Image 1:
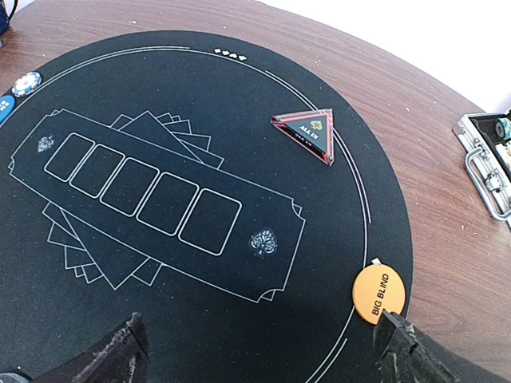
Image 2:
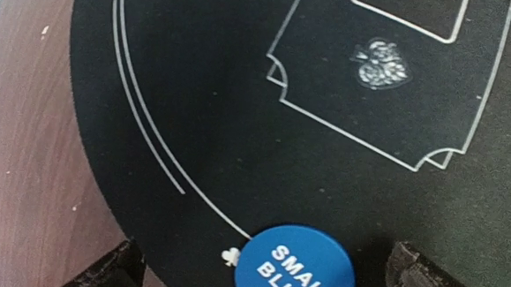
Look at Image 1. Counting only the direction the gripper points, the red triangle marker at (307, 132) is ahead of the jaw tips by 0.18 meters.
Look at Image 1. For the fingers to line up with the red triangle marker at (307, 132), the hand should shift 0.04 meters right.
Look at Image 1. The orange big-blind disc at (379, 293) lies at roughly 0.18 meters from the camera.
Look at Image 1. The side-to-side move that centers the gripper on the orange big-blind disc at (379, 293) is 0.09 meters right.
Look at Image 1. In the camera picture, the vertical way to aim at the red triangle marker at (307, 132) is up.
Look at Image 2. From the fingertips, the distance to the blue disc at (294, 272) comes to 0.02 meters.
